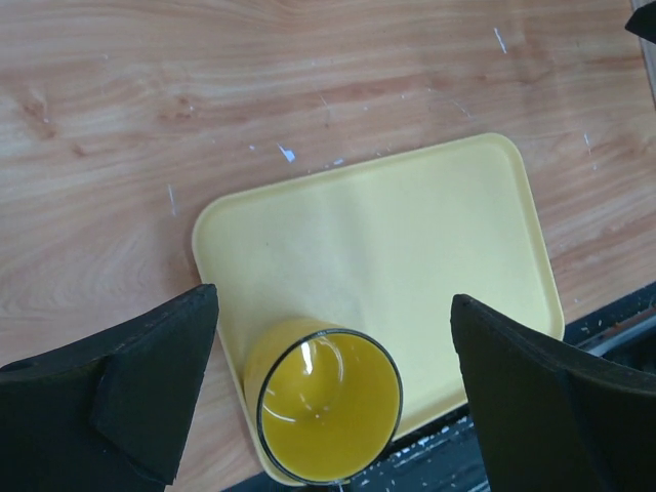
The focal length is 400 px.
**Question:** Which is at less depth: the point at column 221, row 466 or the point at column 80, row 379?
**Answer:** point at column 80, row 379

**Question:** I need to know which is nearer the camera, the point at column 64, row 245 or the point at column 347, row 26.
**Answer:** point at column 64, row 245

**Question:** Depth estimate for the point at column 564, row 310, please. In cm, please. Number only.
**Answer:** 40.4

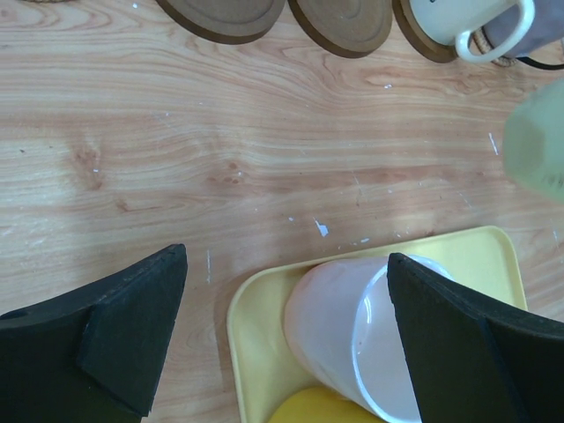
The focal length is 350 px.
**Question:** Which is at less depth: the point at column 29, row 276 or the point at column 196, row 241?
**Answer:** point at column 29, row 276

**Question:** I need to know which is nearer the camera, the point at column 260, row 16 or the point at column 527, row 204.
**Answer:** point at column 260, row 16

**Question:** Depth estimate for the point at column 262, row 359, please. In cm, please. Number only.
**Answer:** 23.3

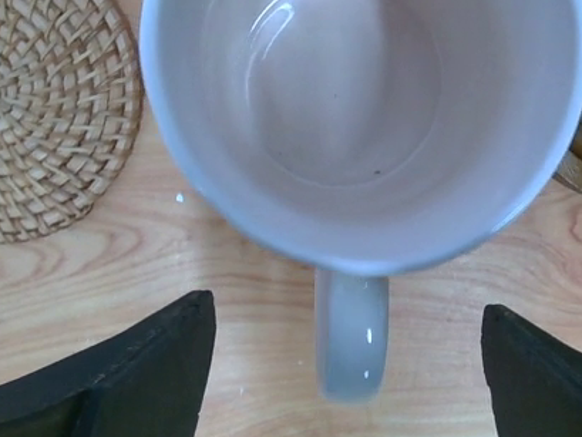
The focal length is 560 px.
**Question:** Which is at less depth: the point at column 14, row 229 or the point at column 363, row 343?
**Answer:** point at column 363, row 343

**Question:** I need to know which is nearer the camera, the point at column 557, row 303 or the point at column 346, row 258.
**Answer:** point at column 346, row 258

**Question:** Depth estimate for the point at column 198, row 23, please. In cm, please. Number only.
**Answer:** 12.7

